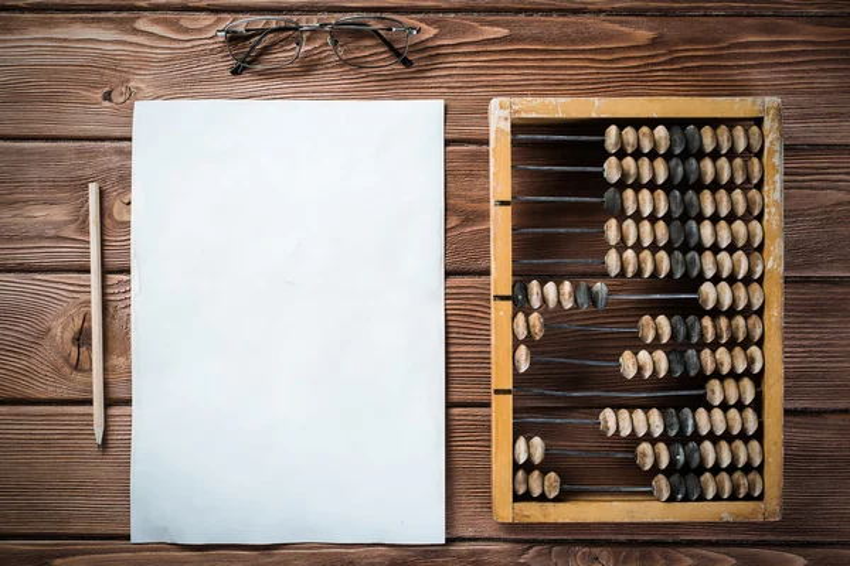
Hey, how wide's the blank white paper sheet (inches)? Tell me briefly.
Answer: The estimated width of the blank white paper sheet is 8.2 inches.
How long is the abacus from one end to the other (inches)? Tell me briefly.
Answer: Judging from the image, the abacus is about 10.7 inches long.
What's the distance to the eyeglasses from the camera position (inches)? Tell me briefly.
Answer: In camera coordinates, the eyeglasses has a depth of 23.7 inches.
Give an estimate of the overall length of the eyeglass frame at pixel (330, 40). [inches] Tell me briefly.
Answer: The overall length of the eyeglass frame at pixel (330, 40) works out to 5.5 inches.
